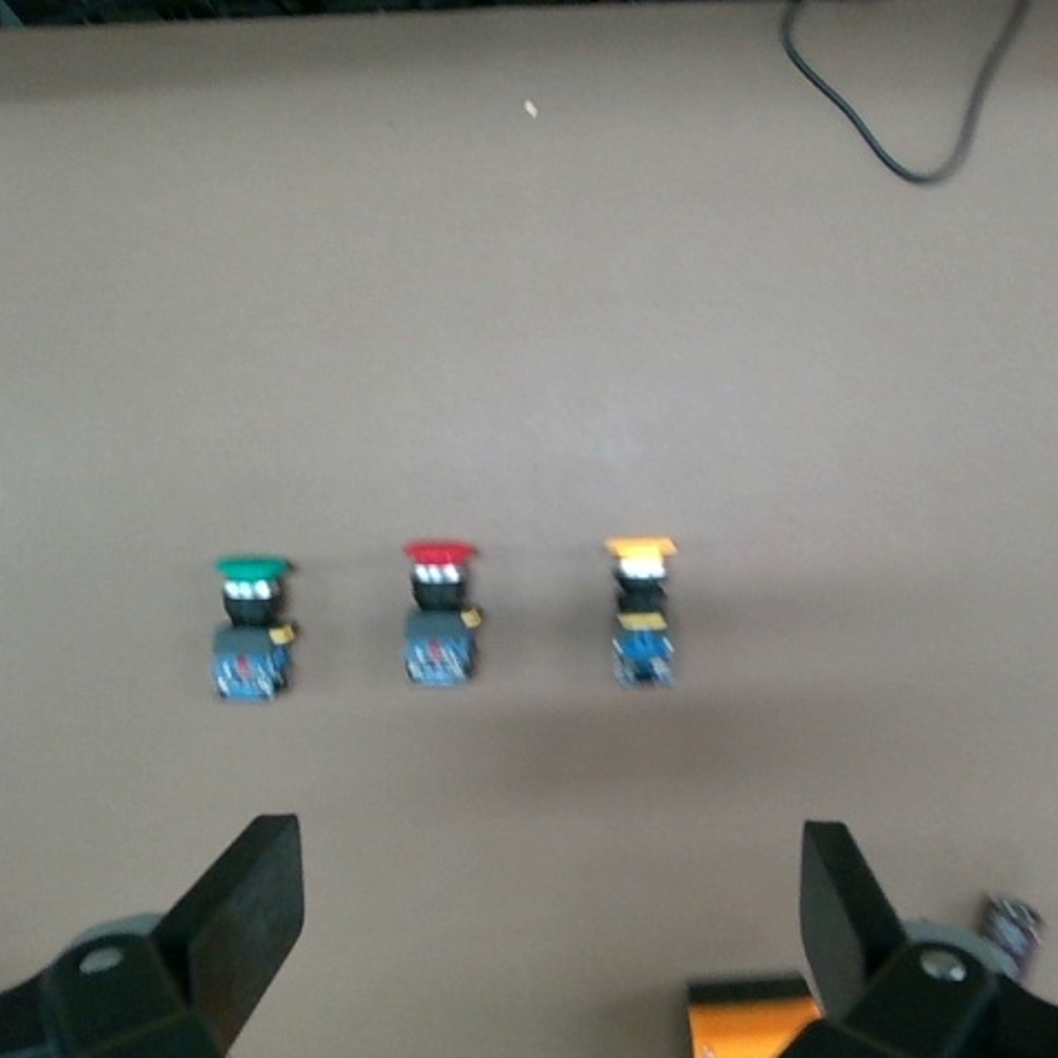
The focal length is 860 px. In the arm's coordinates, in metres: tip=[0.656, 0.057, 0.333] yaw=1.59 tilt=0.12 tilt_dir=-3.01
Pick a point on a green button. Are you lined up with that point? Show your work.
Green button: pixel (256, 629)
Where the gripper would land: (601, 634)
Gap right in the picture ≈ -0.193 m
Gap up in the picture ≈ 0.009 m
Picture right, in the arm's axes = (cos(yaw), sin(yaw)) = (cos(1.59), sin(1.59)) = (-0.019, 1.000)
Picture up, in the arm's axes = (-sin(yaw), cos(yaw)) = (-1.000, -0.019)
Move = gap right × picture right + gap up × picture up = -0.193 × (-0.019, 1.000) + 0.009 × (-1.000, -0.019) = (-0.005, -0.193) m
New position = tip + move = (0.656, 0.057) + (-0.005, -0.193) = (0.651, -0.136) m
Distance to move = √((-0.005)² + (-0.193)²) = 0.193 m
Lined up (within 0.02 m)? 0.193 ≥ 0.02, so no
